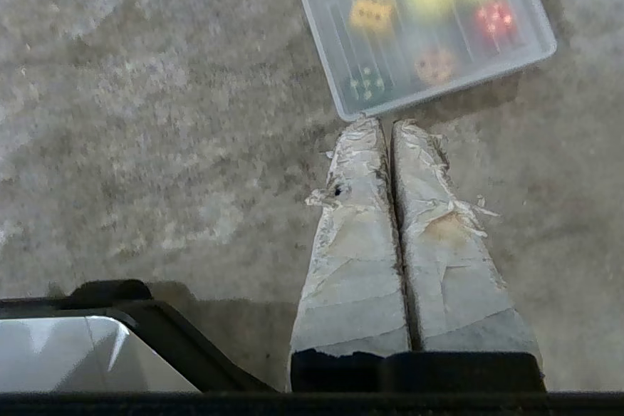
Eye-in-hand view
Wider than 1 inch? I mean the red die at <496, 21>.
yes

What is the distance between the camera and the red die at <496, 21> (inches)?
22.9

